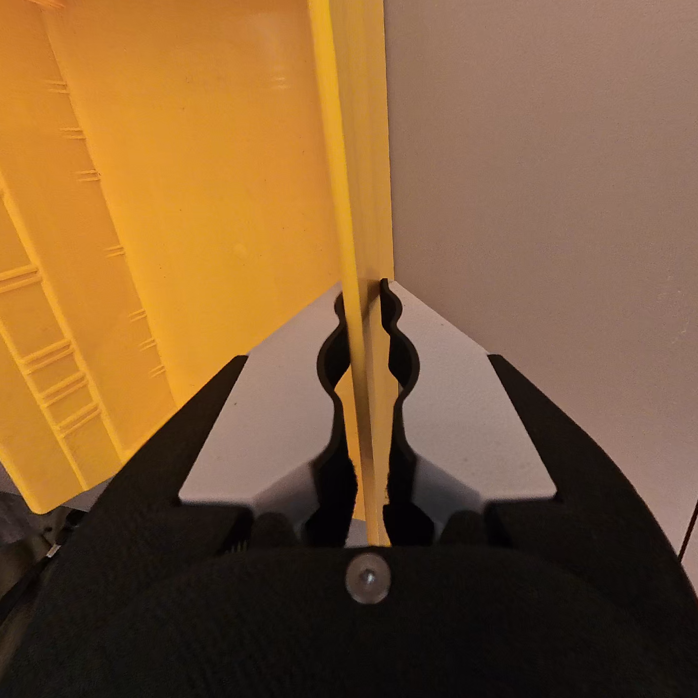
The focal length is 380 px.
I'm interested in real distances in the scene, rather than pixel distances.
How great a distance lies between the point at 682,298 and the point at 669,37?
0.107 meters

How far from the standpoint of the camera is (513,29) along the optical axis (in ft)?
0.442

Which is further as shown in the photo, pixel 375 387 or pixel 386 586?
pixel 375 387

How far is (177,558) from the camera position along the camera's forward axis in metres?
0.061

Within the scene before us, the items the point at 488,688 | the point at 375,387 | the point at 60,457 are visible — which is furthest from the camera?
the point at 60,457

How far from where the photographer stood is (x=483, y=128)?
156 millimetres

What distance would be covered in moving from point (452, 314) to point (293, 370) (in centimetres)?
13.9

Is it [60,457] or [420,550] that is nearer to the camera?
[420,550]

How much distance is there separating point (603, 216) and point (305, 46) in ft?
0.504

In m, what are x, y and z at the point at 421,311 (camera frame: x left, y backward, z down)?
(-0.022, -0.107, -0.011)

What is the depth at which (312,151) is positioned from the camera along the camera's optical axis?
0.591ft

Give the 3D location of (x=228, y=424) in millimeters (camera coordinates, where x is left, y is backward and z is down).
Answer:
(24, -80, 14)

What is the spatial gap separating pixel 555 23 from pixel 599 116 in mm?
39

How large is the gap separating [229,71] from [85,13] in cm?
7.9

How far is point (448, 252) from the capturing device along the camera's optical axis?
190 millimetres

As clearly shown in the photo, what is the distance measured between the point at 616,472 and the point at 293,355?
71mm

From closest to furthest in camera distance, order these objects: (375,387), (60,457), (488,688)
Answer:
1. (488,688)
2. (375,387)
3. (60,457)

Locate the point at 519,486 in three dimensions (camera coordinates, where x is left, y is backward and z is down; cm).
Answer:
(-3.0, -6.5, 2.3)

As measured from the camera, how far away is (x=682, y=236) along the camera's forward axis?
0.151 metres

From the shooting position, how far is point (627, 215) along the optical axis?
0.154 m

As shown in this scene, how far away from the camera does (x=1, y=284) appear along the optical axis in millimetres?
203

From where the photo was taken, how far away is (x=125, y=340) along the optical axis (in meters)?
0.262
